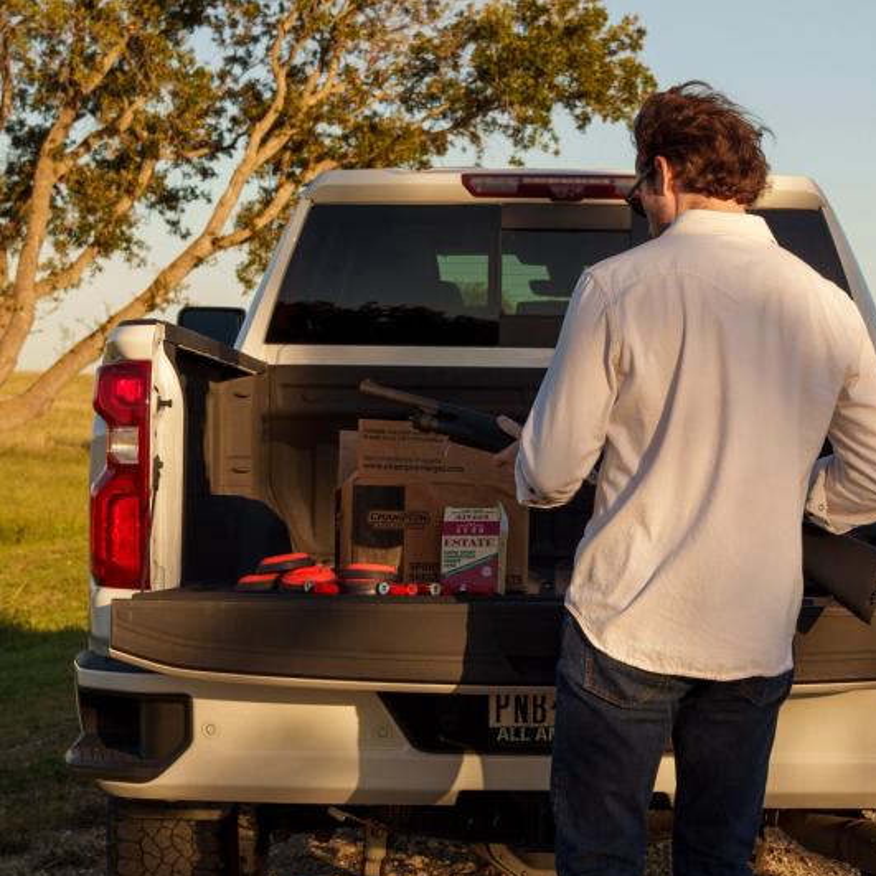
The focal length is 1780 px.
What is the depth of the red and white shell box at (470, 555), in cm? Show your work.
Endpoints: (474, 507), (474, 595)
Physical span: about 21.3 cm
Span in pixels = 595 - 507 = 88 px
Distance from the camera = focal length * physical span / span in pixels = 1780 * 21.3 / 88 = 430.8 cm
